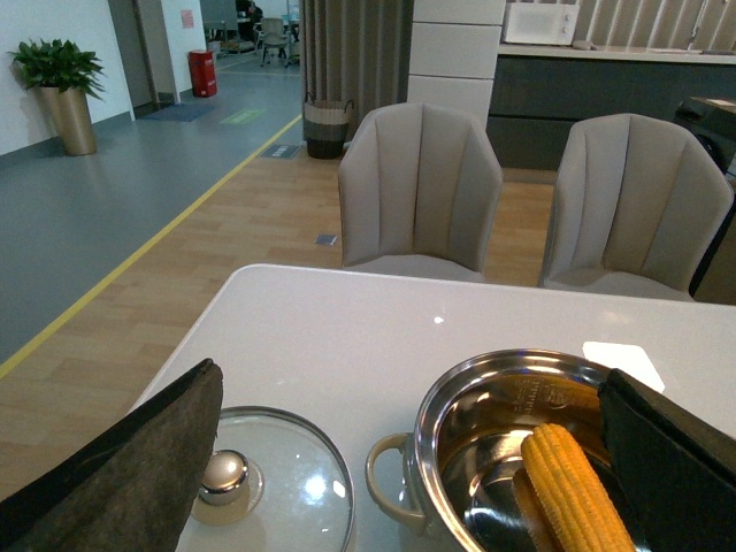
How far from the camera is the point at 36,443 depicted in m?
1.439

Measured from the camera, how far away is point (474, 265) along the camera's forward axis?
143.6 centimetres

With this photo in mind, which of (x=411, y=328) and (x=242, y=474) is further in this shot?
(x=411, y=328)

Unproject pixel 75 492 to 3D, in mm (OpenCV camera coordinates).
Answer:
(-40, 29, 62)

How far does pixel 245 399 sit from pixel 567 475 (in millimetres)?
388

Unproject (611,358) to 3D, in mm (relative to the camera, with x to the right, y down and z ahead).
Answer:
(356, 110, 665)

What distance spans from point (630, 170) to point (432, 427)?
4.190 feet

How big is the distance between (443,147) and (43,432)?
1564 millimetres

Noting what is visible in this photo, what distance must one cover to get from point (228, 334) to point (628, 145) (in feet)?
4.117

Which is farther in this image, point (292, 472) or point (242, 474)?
point (292, 472)

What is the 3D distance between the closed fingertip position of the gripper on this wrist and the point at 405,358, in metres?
0.563

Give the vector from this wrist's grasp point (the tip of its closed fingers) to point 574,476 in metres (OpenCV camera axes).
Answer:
(0.146, 0.123, 0.238)

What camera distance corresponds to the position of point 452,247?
1.486 meters

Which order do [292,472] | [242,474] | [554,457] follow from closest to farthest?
[554,457] → [242,474] → [292,472]

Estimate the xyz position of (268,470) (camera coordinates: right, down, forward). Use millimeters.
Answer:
(-103, 198, 481)

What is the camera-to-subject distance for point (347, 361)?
0.647 m

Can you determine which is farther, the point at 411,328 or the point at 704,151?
the point at 704,151

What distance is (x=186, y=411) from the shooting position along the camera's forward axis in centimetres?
8.2

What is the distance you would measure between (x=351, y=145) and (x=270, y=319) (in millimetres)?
793

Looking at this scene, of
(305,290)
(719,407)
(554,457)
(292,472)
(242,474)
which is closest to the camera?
(554,457)

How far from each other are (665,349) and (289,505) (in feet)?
1.929

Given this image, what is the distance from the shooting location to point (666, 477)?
0.262ft

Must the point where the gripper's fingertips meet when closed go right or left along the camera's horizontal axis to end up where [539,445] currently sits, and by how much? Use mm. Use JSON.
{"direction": "right", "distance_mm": 128}

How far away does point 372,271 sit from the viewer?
1452mm

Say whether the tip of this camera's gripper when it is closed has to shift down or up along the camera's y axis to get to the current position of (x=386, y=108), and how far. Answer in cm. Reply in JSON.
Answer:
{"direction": "up", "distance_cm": 55.2}

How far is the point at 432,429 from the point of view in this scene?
374mm

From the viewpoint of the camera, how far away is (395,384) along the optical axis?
24.02 inches
